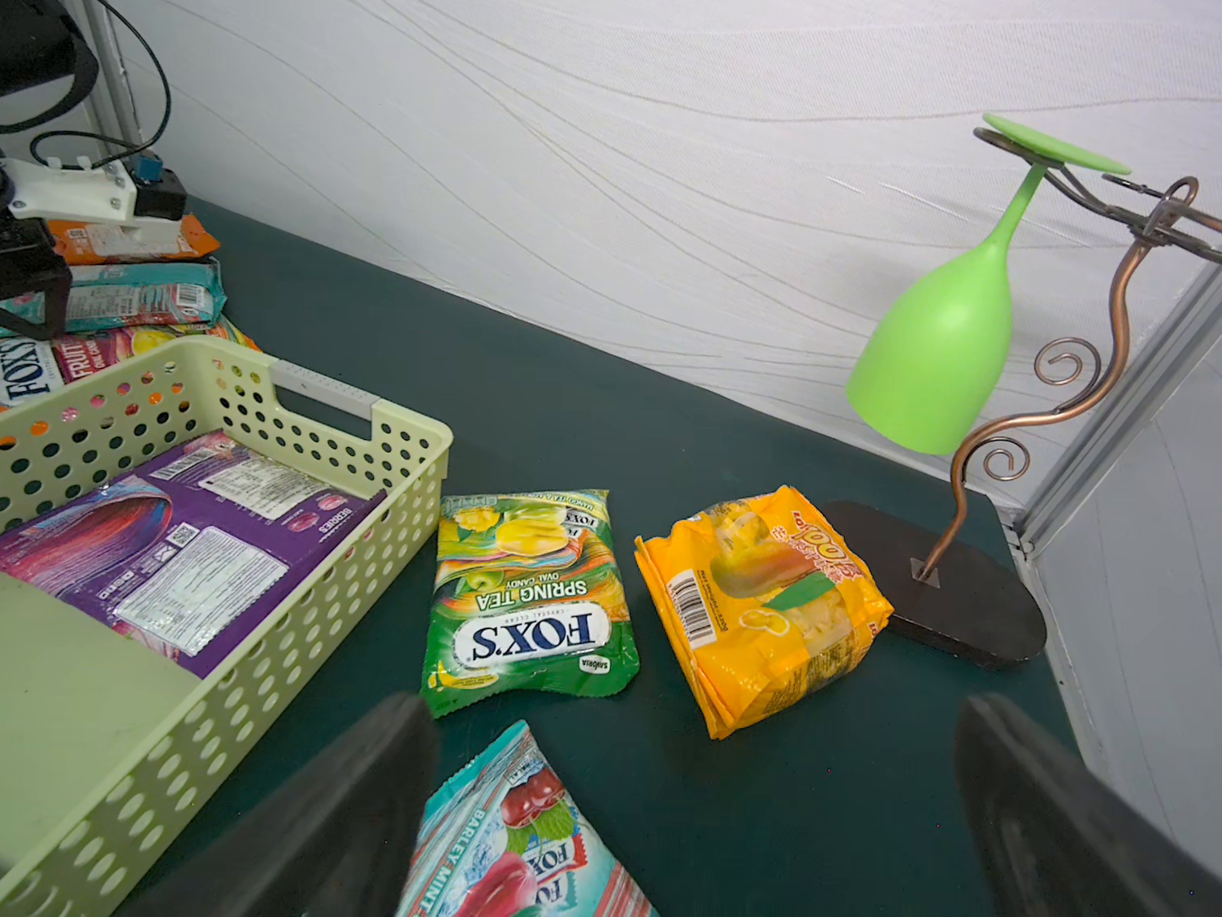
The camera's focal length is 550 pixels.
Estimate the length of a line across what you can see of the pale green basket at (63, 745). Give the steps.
Real span ≈ 27.6 cm
Edges: (170, 342), (170, 841)
Apparent span = 841 − 342 = 499 px
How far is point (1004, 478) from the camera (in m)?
0.673
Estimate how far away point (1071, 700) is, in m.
0.507
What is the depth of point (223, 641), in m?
0.306
